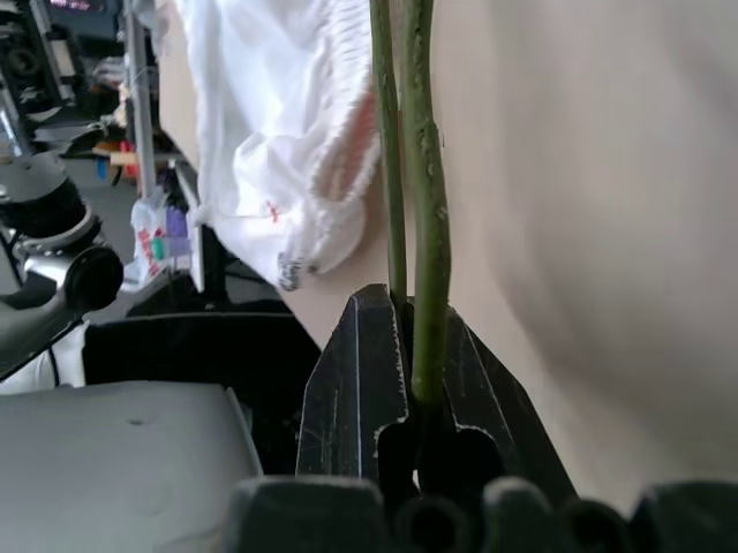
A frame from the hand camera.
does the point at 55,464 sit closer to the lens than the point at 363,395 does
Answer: No.
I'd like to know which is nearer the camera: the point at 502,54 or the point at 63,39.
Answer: point at 502,54
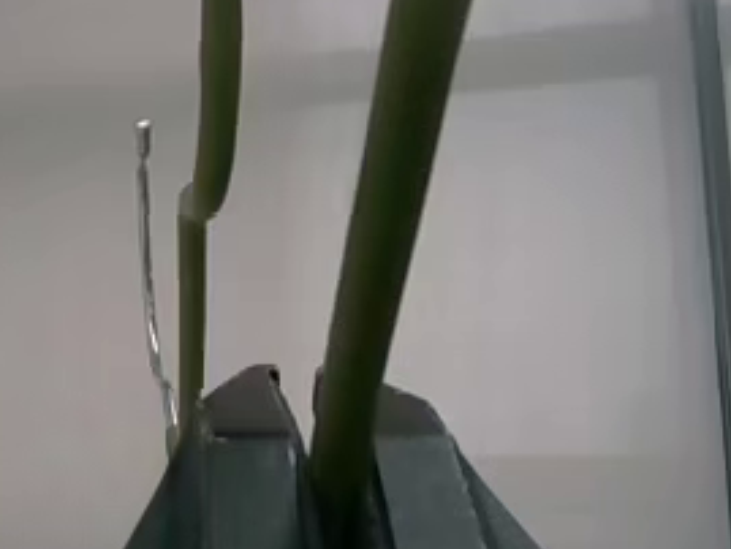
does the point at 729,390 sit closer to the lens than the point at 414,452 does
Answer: No.
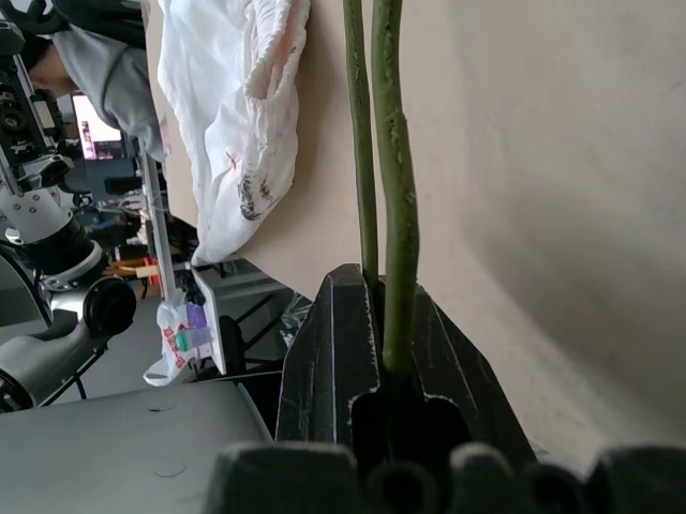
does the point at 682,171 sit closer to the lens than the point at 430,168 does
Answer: Yes.
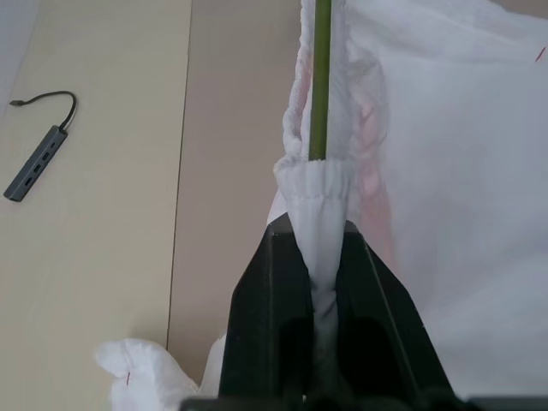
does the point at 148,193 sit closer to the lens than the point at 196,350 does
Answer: No.
